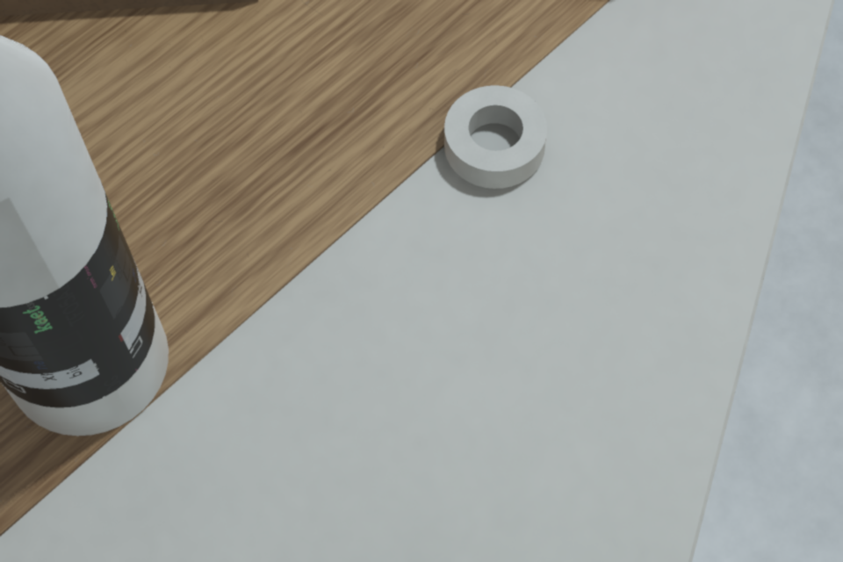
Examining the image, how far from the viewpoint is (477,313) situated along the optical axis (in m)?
0.75

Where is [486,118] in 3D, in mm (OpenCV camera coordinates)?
(39, -97, 799)

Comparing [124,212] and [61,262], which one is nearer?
[61,262]

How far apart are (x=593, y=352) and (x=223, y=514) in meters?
0.22

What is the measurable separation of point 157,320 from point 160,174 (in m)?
0.12

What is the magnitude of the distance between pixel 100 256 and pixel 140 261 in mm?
167

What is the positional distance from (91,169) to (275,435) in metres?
0.20

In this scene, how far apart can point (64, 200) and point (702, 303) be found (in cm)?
36.9

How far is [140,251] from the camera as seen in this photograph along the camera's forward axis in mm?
767

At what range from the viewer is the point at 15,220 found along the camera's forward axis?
0.53 m

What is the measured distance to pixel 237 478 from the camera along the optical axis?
70.6cm

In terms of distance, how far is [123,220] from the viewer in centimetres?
77.6

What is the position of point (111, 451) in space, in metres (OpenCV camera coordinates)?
(-0.166, 0.091, 0.714)

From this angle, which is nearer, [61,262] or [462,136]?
[61,262]

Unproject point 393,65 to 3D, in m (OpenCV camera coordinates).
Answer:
(-0.017, -0.133, 0.825)

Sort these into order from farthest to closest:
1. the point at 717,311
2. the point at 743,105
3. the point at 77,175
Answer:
the point at 743,105, the point at 717,311, the point at 77,175

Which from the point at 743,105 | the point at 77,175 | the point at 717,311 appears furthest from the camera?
the point at 743,105

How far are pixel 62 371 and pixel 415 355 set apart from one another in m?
0.19

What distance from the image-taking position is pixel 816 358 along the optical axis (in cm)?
159.8

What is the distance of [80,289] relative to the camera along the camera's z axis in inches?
23.40

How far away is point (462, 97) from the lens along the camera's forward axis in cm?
79.0

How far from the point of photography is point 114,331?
25.35 inches
